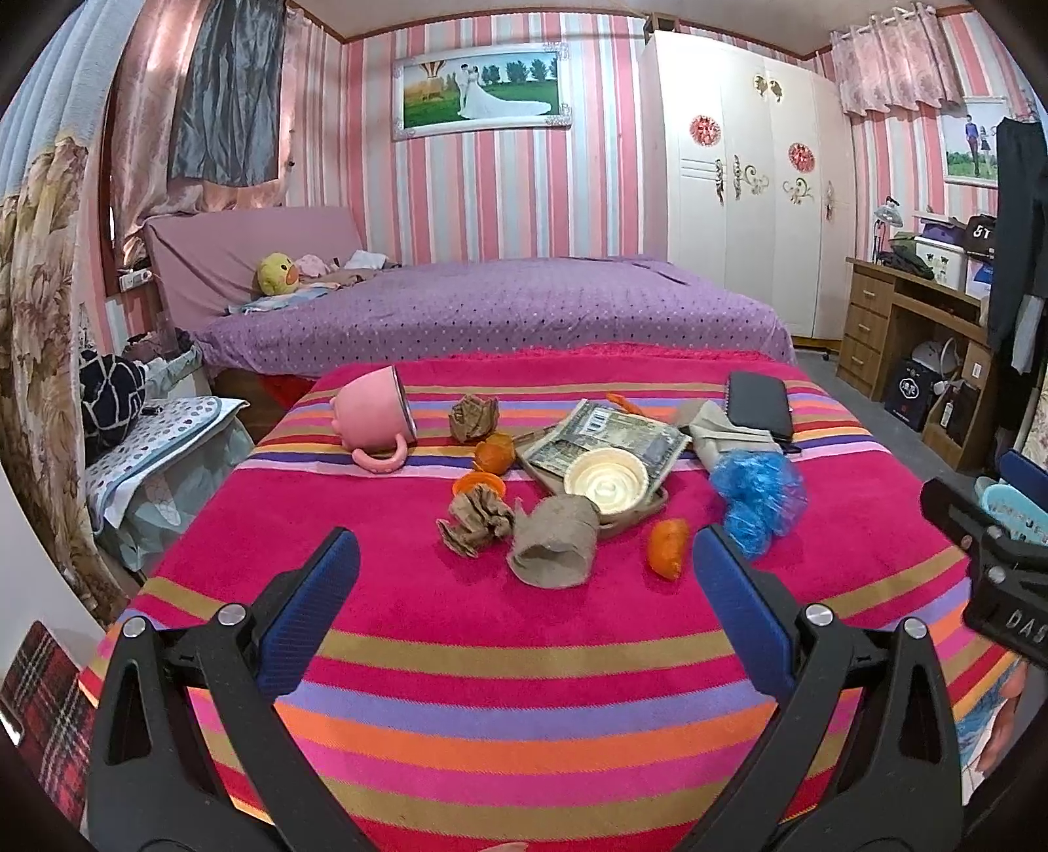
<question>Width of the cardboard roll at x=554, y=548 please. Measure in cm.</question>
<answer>Approx. 5.1 centimeters</answer>
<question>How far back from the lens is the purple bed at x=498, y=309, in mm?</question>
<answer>Approx. 1117 millimeters</answer>
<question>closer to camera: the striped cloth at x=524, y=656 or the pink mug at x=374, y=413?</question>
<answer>The striped cloth</answer>
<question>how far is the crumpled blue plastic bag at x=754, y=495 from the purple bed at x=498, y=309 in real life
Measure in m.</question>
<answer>Approx. 0.970 meters</answer>
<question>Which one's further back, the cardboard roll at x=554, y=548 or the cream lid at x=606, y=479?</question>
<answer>The cream lid</answer>
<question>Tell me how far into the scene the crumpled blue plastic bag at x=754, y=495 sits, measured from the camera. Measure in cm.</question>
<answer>Approx. 24.6 centimeters</answer>
